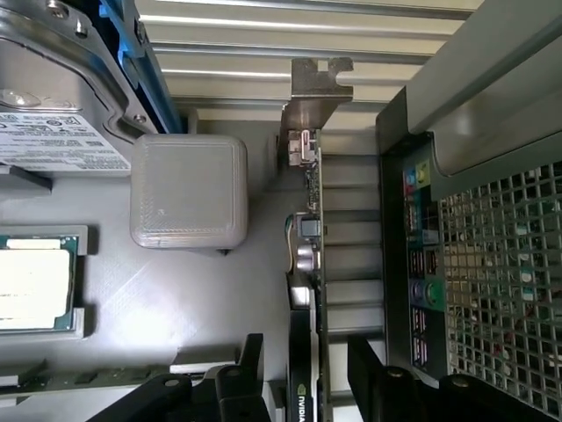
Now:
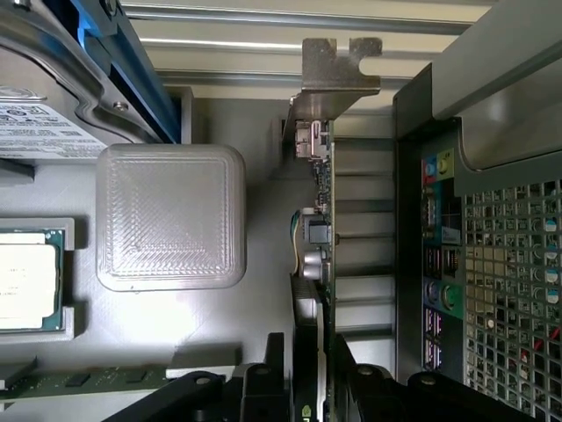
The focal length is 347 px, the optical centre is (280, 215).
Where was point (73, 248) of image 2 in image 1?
[85, 253]
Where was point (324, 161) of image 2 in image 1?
[313, 165]
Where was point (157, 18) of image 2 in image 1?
[165, 51]
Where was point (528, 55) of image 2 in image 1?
[477, 75]
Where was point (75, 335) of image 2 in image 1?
[85, 335]
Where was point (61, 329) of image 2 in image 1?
[72, 329]
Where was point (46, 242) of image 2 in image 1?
[61, 247]
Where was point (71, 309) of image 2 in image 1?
[82, 310]
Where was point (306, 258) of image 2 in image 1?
[299, 251]
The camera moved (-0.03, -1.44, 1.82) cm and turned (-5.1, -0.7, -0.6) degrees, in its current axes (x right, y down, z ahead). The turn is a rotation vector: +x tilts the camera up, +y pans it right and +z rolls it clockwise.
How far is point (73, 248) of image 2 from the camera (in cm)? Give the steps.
Same point in image 1: (85, 253)
Lens distortion: small
With the camera's turn undone = (85, 253) rotated by (5.1, 0.7, 0.6) degrees = (91, 220)
Shift in y = 220 - 248 = -28 px
Pixels from centre = 220 - 215 = 5 px
Depth = (focal length * move down - pixels from centre * move ahead) / shift = (347 * (-1.44) - 5 * 1.82) / (-28) = (-499.68 - 9.1) / (-28) = -508.78 / (-28) = 18.2 cm
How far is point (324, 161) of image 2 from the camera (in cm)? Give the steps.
Same point in image 1: (313, 165)
Lens distortion: small
With the camera's turn undone = (313, 165) rotated by (5.1, 0.7, 0.6) degrees = (319, 133)
Shift in y = 133 - 161 = -28 px
Pixels from centre = 133 - 215 = -82 px
Depth = (focal length * move down - pixels from centre * move ahead) / shift = (347 * (-1.44) - (-82) * 1.82) / (-28) = (-499.68 - (-149.24)) / (-28) = -350.44 / (-28) = 12.5 cm
